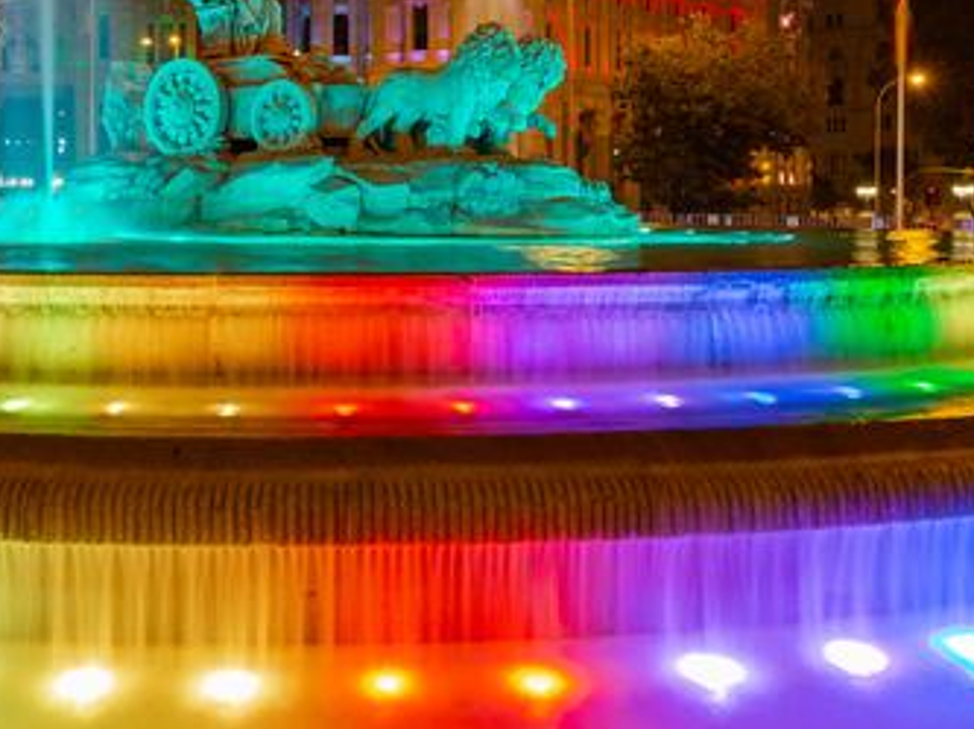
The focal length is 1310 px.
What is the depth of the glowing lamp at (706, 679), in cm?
562.1
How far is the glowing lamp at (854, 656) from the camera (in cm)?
580.9
